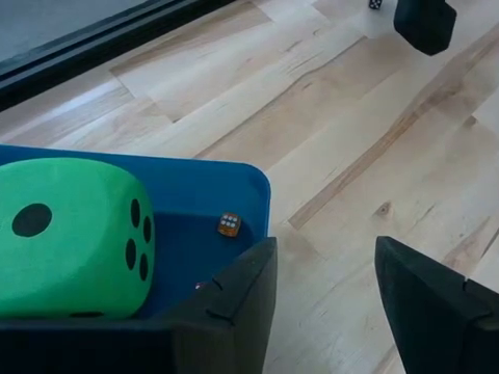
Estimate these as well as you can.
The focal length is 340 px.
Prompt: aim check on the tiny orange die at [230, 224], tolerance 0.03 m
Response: no

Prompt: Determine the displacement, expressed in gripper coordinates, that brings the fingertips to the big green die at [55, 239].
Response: In the gripper's frame, the offset from the fingertips to the big green die at [55, 239] is 0.127 m to the left, 0.022 m down and 0.045 m forward.

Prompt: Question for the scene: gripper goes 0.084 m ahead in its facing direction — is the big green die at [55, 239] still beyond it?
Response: no

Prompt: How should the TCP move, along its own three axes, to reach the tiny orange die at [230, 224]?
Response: It's 0.060 m to the left, 0.053 m down and 0.127 m forward.

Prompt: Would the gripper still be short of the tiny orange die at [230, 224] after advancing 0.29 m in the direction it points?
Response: no

